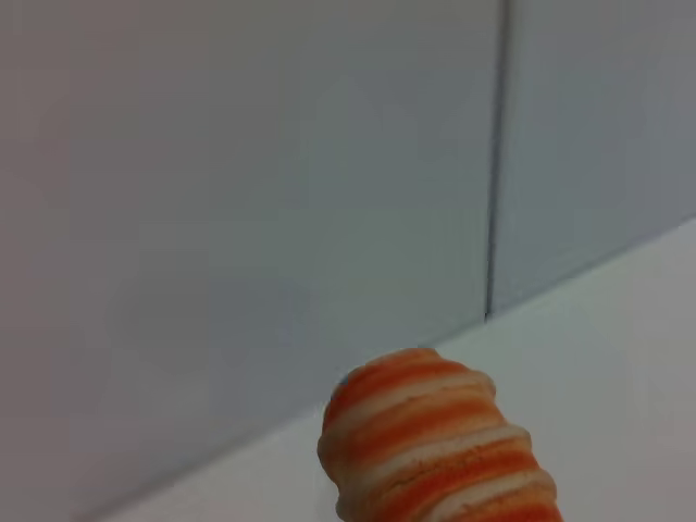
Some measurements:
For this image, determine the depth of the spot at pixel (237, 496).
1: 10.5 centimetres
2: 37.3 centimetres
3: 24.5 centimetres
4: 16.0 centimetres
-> 2
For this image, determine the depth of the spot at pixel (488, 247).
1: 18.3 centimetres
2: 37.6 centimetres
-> 2
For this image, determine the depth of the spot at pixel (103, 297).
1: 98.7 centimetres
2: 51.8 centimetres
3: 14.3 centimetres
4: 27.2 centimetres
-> 4
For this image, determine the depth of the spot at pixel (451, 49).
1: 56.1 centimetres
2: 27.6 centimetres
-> 2
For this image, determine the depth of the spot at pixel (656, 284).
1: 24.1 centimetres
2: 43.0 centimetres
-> 2
